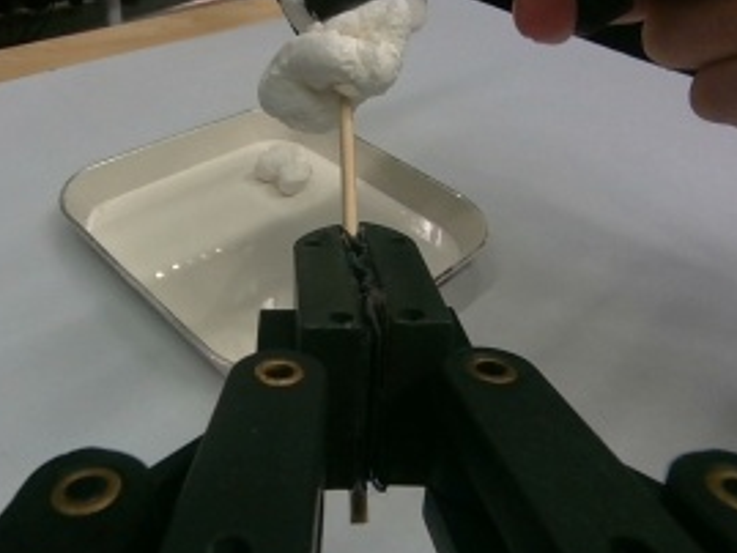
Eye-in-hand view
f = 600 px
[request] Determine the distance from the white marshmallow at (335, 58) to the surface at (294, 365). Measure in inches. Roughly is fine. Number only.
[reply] 3
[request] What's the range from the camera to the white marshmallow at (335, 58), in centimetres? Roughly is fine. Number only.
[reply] 13
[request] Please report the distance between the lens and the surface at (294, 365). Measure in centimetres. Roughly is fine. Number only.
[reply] 7
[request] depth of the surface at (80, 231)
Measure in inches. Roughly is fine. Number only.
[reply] 9
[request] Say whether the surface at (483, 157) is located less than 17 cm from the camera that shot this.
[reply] No
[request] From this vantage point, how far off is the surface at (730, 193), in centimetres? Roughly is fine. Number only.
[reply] 37
